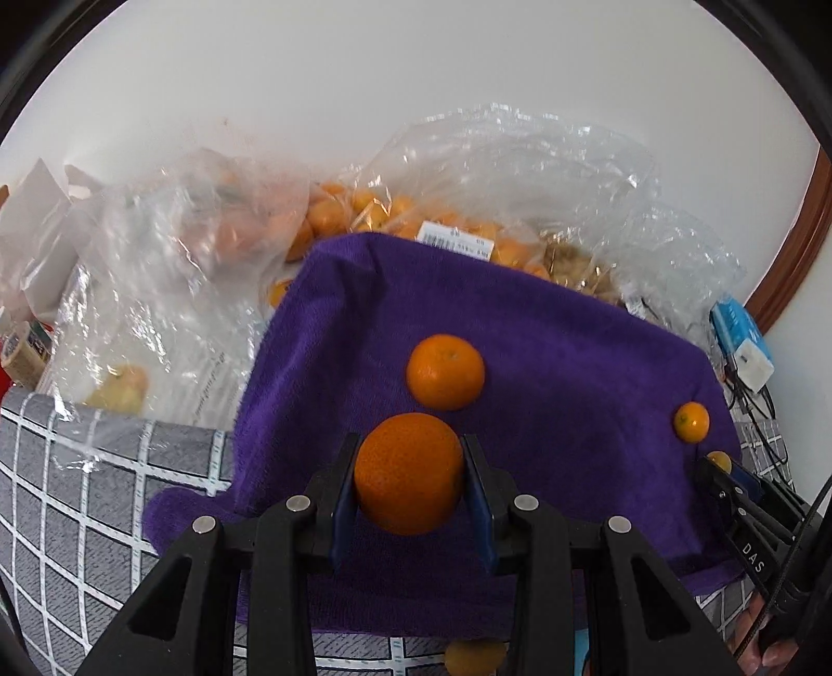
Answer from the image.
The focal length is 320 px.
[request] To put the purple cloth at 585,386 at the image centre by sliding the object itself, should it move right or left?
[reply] left
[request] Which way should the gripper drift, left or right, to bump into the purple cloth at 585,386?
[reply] right
